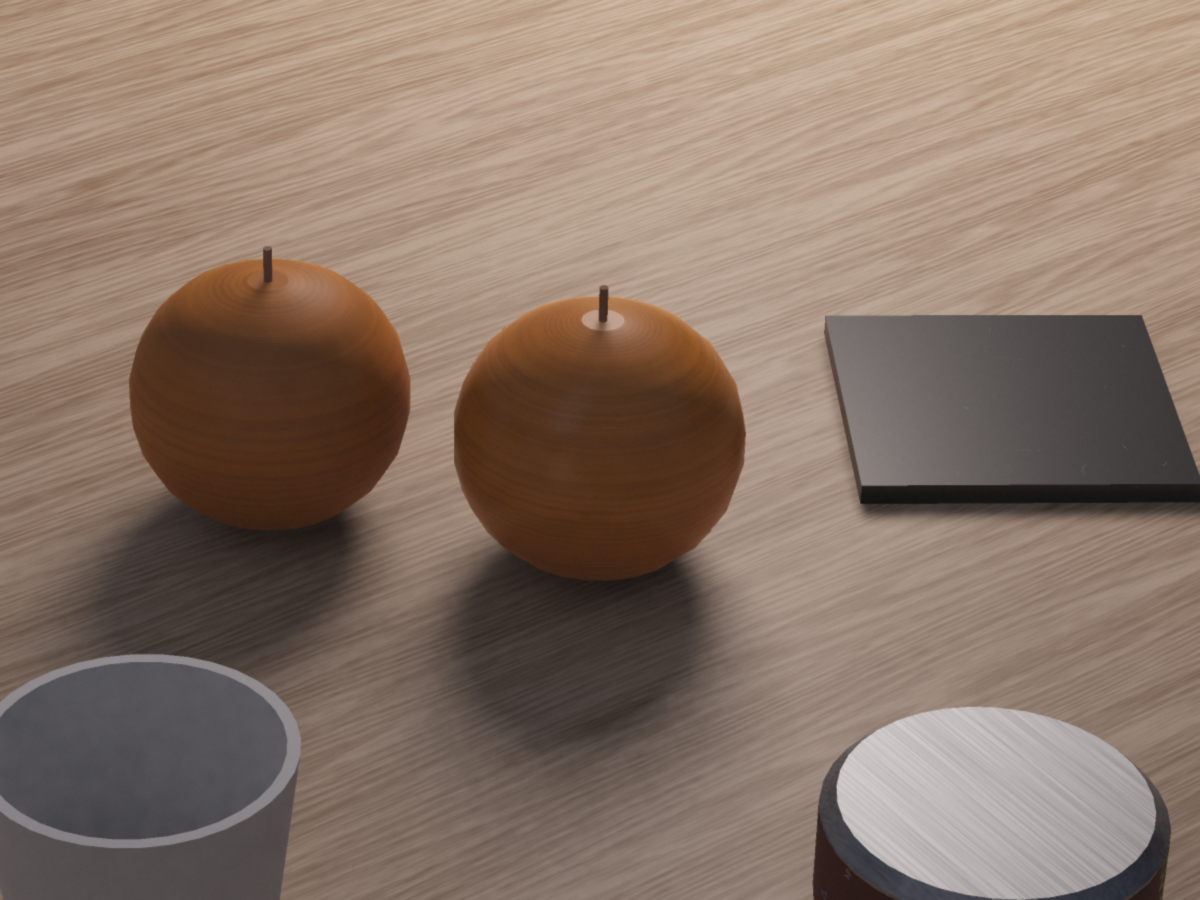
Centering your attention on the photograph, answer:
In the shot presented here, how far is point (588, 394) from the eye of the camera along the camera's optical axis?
992 millimetres

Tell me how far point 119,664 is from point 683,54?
1.755 ft

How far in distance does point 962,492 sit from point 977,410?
0.043m

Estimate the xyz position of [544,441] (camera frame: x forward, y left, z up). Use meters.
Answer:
(0.993, 0.015, 0.002)

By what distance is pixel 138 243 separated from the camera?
3.927 feet

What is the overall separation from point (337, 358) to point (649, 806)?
159 mm

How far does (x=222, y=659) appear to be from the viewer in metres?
0.999

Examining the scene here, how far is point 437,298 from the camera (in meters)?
1.172

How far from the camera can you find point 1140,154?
4.171 feet

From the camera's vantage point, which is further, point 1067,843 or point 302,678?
point 302,678

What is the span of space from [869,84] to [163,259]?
0.274 m

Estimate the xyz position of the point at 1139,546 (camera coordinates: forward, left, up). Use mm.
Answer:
(1060, -154, -28)

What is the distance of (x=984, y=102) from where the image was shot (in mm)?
1302

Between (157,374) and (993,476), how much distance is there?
0.244 m

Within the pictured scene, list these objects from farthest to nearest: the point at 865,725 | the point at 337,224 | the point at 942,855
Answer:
the point at 337,224 > the point at 865,725 > the point at 942,855

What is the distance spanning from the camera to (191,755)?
0.858m

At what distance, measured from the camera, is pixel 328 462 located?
1.019 m

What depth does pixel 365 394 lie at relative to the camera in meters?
1.020

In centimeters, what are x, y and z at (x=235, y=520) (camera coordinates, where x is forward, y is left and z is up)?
(103.2, 10.1, -2.0)

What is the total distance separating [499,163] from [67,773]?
0.443 meters

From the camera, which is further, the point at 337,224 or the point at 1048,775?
the point at 337,224

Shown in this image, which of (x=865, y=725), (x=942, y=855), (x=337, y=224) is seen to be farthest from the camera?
(x=337, y=224)
